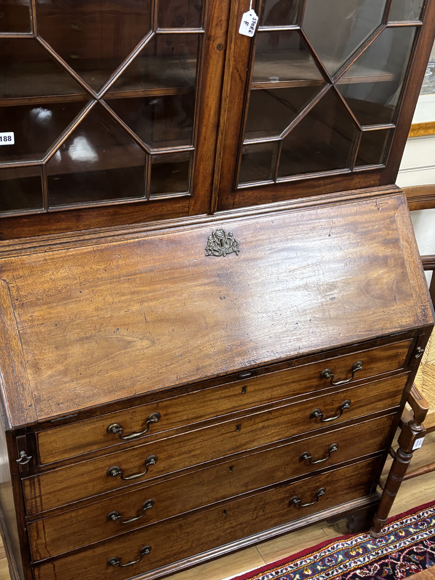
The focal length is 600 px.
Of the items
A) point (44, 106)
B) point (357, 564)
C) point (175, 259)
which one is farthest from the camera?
point (357, 564)

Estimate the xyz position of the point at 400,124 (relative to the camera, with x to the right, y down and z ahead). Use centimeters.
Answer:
(50, -46, 171)

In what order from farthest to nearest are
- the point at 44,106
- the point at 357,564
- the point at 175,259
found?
the point at 357,564 > the point at 175,259 > the point at 44,106

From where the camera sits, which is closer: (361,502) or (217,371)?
(217,371)

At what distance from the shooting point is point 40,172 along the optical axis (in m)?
1.31

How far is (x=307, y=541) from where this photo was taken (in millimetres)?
2108

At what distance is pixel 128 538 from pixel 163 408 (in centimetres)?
46

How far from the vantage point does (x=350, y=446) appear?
6.33 ft

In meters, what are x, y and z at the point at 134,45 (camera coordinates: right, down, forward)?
(-0.18, -0.51, 1.29)

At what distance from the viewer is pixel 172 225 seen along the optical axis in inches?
59.5

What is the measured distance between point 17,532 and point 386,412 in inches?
45.5

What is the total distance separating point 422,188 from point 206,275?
106cm

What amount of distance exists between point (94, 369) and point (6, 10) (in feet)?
2.45

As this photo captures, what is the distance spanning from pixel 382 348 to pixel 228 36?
929 mm

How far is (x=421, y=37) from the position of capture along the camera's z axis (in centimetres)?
161

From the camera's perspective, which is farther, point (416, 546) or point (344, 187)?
point (416, 546)

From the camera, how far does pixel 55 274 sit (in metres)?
1.37

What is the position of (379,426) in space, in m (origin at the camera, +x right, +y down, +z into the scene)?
(0.52, 0.44, 1.94)

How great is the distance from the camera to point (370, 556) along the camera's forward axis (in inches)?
81.6

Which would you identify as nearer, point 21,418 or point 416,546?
point 21,418

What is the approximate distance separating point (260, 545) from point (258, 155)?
4.41 ft

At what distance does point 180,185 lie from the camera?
1489 millimetres

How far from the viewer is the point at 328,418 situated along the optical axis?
5.88ft
